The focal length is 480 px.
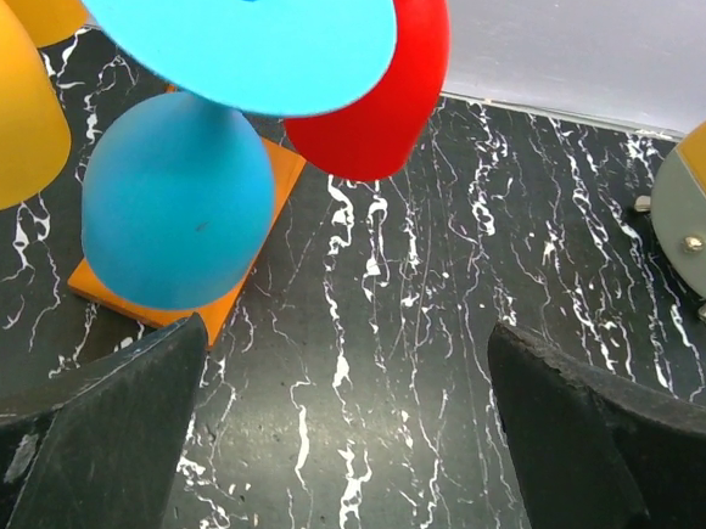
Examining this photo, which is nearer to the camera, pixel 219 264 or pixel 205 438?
pixel 219 264

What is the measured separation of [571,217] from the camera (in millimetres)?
591

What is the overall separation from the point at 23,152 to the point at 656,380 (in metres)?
0.60

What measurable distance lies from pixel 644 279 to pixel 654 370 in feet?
0.39

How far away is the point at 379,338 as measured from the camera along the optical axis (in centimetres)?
44.1

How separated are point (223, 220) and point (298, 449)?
0.855 feet

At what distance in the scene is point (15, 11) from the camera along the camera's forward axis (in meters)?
0.23

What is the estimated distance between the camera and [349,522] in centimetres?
36.5

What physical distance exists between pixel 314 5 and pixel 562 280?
1.644ft

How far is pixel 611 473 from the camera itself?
0.08m

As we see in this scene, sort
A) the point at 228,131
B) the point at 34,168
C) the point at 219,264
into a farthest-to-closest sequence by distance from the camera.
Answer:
the point at 34,168 → the point at 219,264 → the point at 228,131

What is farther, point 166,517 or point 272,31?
point 166,517

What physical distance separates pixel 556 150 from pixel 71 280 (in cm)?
58.6

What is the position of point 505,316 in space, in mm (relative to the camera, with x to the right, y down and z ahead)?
(159, 54, 495)

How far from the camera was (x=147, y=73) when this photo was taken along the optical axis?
0.49 metres

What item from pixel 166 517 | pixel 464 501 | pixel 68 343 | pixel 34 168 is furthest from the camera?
pixel 464 501

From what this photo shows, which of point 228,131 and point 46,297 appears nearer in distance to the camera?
point 228,131

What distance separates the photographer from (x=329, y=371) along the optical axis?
41.3cm

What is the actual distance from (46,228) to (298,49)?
0.38m

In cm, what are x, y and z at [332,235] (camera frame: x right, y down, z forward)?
(-2.0, -2.9, 47.4)

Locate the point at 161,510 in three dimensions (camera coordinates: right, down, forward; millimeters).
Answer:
(-48, 61, 116)

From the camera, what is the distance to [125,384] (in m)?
0.10

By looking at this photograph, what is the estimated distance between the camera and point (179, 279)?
7.52 inches
